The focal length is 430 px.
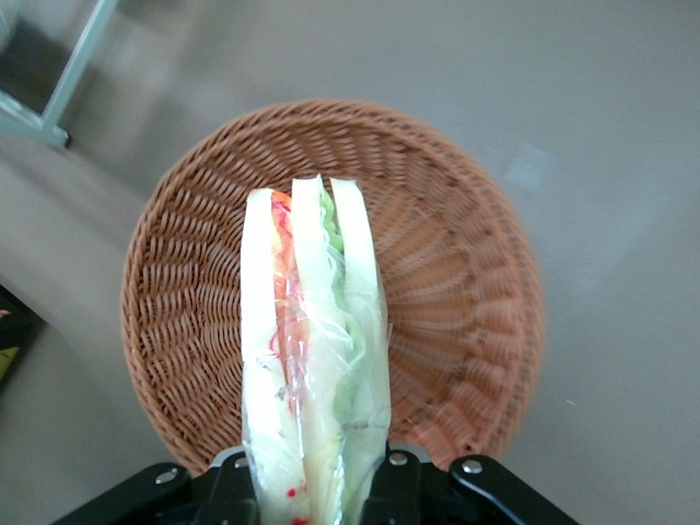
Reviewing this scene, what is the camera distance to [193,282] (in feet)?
1.131

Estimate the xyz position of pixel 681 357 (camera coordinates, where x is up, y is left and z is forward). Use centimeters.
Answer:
(-6.3, -23.5, 30.1)

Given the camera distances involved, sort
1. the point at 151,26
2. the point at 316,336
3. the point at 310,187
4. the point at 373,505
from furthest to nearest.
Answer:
the point at 151,26
the point at 310,187
the point at 316,336
the point at 373,505

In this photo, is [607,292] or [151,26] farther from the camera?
[151,26]

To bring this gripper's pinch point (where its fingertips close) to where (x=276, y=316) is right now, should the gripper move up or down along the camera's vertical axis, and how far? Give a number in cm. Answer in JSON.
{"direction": "up", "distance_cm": 3.9}

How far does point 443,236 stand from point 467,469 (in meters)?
0.219

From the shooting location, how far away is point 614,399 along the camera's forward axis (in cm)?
31.0

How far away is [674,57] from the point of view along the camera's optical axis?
0.294m

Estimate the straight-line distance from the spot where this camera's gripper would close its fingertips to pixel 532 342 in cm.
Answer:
15.7

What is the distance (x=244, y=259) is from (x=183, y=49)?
30.5 centimetres

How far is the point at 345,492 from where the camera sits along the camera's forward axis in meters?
0.100

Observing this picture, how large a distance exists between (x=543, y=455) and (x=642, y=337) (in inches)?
4.48

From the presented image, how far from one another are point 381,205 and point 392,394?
14.3cm

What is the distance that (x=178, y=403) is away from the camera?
322 millimetres

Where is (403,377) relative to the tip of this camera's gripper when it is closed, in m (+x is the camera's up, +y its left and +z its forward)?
(-0.029, -0.049, 0.155)

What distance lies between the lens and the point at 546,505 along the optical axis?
0.094 metres

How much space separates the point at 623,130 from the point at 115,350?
0.446 meters

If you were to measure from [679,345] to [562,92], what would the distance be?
0.655 feet

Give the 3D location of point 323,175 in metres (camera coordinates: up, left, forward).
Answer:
(0.071, 0.023, 0.323)

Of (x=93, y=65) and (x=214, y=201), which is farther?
(x=93, y=65)

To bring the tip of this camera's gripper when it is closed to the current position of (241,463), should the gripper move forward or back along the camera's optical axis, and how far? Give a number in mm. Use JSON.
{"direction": "back", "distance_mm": 52}

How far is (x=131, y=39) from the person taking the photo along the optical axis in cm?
35.9

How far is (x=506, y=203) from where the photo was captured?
0.848ft

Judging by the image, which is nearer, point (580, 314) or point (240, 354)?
point (580, 314)

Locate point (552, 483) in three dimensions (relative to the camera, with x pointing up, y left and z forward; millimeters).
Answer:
(-163, -151, 319)

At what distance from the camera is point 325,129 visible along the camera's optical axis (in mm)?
285

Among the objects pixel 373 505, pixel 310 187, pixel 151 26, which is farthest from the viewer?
pixel 151 26
